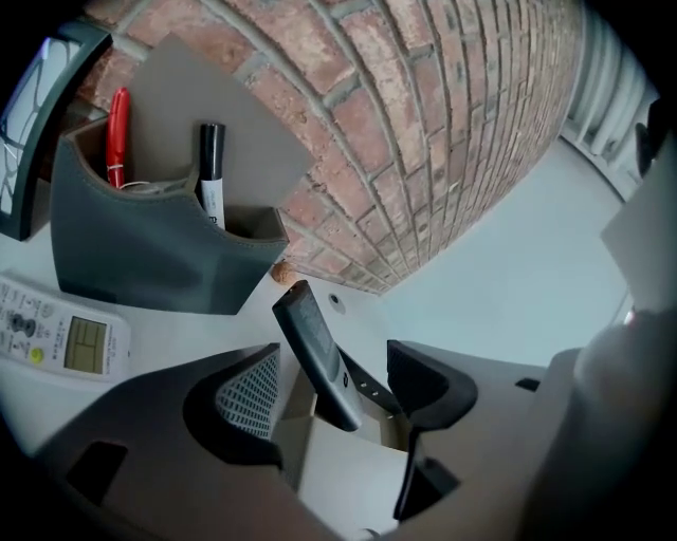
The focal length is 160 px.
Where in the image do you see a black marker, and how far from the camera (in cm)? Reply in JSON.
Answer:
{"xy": [211, 170], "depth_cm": 8.5}

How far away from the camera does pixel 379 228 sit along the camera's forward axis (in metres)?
0.33

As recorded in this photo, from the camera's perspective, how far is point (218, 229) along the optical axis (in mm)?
84

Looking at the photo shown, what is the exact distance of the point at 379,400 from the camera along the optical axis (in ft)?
0.71

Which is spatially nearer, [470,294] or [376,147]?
[376,147]

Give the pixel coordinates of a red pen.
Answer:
(115,131)

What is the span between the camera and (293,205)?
192 mm

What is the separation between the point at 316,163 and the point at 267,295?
0.18 meters

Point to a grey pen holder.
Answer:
(147, 264)

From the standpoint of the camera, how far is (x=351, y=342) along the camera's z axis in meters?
0.33

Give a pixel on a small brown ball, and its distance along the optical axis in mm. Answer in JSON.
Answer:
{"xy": [280, 274], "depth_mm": 234}

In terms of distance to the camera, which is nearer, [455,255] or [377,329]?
[377,329]

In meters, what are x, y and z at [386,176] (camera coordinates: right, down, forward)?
(0.075, -0.141, 0.220)

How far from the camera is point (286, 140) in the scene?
11.4 centimetres

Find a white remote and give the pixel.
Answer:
[63, 339]

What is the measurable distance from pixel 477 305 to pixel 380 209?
76.3 cm

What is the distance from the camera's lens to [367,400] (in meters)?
0.21

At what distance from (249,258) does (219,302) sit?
0.190 feet

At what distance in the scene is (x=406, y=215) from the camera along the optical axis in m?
0.33

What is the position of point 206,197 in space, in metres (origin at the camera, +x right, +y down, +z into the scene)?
(-0.096, -0.053, 0.092)

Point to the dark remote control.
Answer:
[314,348]

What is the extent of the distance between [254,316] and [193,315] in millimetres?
68
